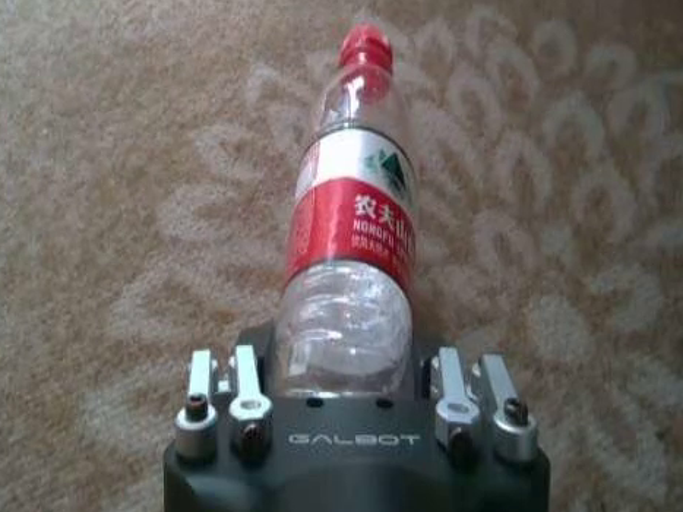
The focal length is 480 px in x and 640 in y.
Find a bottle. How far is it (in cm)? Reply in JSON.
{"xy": [342, 321], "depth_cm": 17.0}
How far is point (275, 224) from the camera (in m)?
0.271
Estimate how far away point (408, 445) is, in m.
0.119
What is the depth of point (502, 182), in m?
0.290
